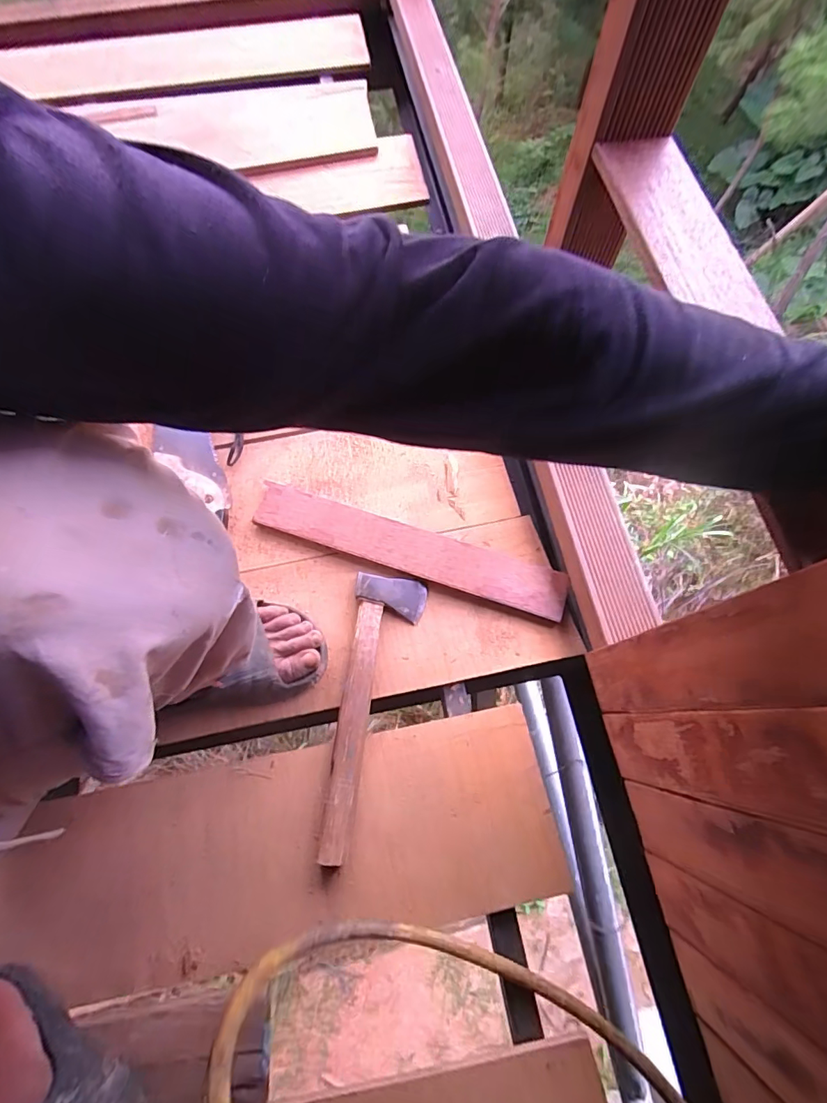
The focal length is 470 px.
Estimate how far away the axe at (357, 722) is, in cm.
53.6
